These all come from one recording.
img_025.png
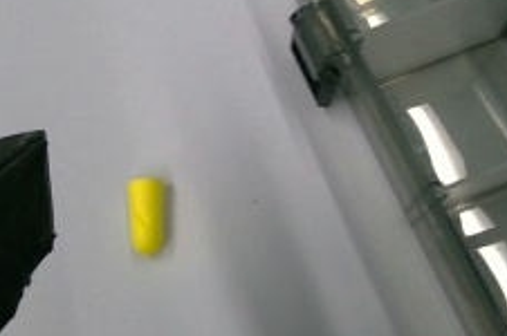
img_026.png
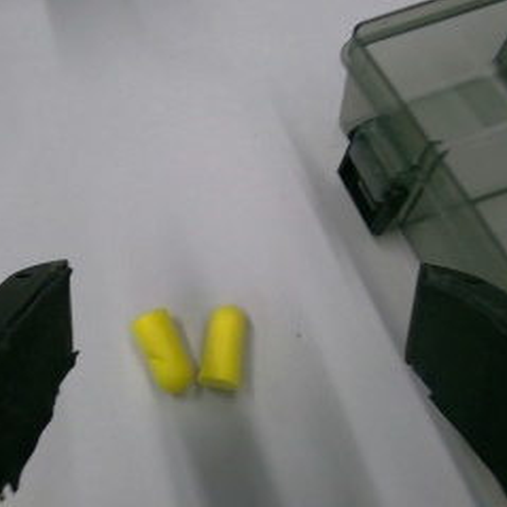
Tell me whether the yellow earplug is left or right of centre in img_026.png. Left.
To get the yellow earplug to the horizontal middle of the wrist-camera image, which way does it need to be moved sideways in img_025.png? Right.
